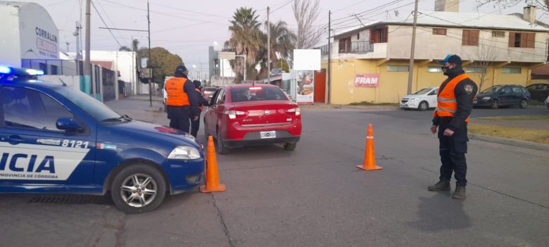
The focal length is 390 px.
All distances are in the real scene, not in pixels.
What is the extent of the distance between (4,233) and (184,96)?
4.33 metres

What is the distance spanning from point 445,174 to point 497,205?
77 cm

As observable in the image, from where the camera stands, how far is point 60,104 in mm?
4645

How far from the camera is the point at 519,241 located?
3.80 meters

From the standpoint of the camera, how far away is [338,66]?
3158cm

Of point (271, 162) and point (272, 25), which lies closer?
point (271, 162)

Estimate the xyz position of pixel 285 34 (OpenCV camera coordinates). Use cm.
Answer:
(128, -1037, 4538)

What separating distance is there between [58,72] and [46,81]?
682 inches

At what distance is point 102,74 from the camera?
28.5 m

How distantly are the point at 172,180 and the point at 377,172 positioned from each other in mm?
3692

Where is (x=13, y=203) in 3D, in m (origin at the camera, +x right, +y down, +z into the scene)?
(-3.28, 1.01, 4.87)

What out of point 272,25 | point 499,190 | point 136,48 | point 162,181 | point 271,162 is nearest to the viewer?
point 162,181

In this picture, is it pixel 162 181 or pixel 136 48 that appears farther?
pixel 136 48

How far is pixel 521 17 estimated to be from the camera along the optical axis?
37.1 m

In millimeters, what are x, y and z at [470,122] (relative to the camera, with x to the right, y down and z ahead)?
(7639, -55, 15117)

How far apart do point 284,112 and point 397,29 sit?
25.0 meters

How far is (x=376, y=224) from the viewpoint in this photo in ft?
14.0

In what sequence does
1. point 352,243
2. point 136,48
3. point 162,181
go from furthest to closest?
point 136,48 → point 162,181 → point 352,243

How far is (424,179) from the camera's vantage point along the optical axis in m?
6.32

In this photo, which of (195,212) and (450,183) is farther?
(450,183)

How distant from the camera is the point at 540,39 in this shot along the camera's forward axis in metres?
32.6

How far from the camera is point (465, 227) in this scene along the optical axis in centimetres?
419

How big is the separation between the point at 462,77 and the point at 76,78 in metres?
16.3
